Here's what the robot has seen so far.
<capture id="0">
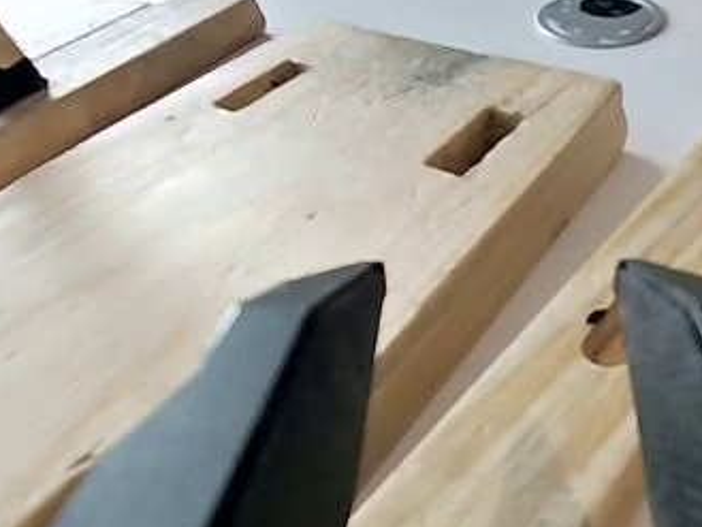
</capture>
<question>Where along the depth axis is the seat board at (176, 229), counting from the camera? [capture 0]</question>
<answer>The depth is 17.6cm.</answer>
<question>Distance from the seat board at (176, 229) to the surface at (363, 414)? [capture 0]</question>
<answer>I'd say 9.7cm.</answer>
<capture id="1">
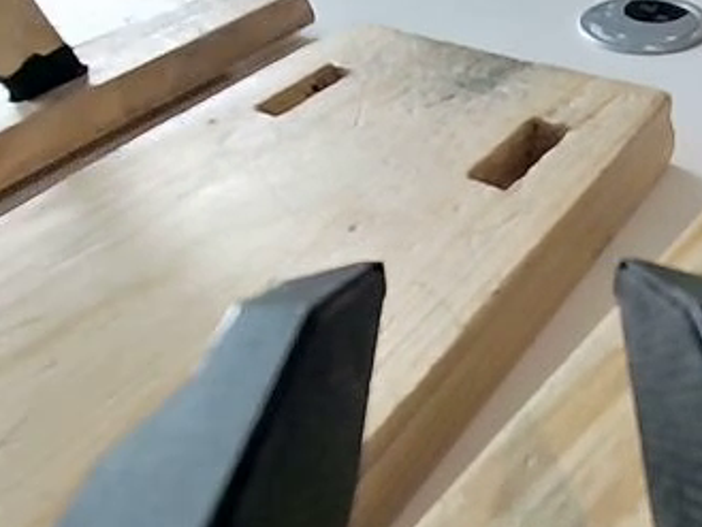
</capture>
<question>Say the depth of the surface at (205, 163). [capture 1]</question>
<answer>The camera is 20.0cm from the surface at (205, 163).</answer>
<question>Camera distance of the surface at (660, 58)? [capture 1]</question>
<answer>It's 25.3cm away.</answer>
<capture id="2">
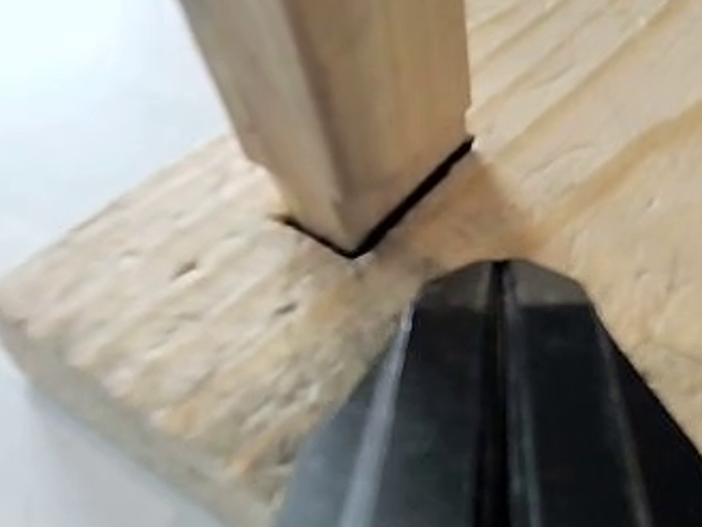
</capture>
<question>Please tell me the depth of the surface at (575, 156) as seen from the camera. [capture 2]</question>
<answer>Around 11.9cm.</answer>
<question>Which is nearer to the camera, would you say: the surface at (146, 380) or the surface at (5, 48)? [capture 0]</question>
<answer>the surface at (146, 380)</answer>
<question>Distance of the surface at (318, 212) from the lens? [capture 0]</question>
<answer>17.0cm, roughly.</answer>
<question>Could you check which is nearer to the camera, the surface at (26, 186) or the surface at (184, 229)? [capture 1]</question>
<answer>Should be the surface at (184, 229).</answer>
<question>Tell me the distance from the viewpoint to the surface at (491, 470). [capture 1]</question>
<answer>Approximately 11.3cm.</answer>
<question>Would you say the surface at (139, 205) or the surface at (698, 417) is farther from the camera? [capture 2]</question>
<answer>the surface at (139, 205)</answer>
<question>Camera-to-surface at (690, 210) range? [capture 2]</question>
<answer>Approximately 11.2cm.</answer>
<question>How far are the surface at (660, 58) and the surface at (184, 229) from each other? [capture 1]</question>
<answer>20.2cm</answer>
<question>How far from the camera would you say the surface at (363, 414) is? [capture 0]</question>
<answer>Depth: 9.6cm.</answer>
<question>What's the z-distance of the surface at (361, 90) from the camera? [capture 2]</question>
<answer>It's 8.8cm away.</answer>
